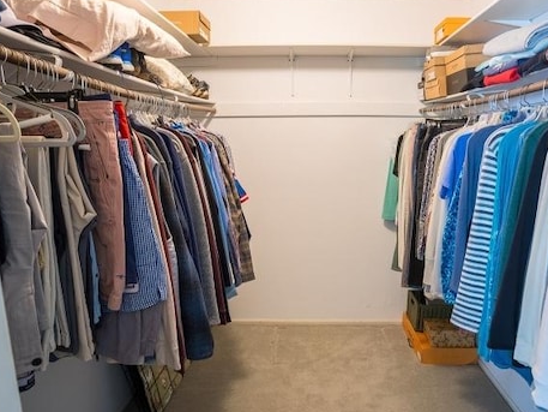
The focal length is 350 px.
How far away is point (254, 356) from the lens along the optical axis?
2.34m

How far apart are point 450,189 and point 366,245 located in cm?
127

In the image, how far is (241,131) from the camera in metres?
2.62

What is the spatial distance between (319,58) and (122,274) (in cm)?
206

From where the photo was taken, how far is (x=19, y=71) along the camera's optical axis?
1182 millimetres

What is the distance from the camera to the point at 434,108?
2268 millimetres

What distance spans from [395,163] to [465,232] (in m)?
1.15

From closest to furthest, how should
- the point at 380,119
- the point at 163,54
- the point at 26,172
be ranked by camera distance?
the point at 26,172
the point at 163,54
the point at 380,119

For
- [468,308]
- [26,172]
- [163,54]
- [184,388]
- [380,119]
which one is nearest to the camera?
[26,172]

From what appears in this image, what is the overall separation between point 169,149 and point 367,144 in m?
1.59

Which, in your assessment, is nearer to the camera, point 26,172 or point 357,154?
point 26,172

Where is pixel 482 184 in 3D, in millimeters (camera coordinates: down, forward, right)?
(-72, 1123, 701)

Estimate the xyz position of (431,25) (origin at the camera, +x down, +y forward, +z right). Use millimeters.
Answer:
(-1210, 2305, 1062)

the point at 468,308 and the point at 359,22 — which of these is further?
the point at 359,22

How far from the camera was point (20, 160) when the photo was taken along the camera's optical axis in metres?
0.81

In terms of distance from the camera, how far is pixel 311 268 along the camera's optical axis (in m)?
2.71

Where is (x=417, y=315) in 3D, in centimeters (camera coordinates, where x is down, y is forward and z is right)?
(73, 226, 96)

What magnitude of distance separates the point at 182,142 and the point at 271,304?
1685 mm

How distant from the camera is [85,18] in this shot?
4.08ft

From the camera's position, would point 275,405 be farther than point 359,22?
No

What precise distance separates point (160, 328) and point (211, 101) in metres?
1.83

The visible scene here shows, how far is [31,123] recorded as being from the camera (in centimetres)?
86

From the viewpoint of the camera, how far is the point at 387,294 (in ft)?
8.70
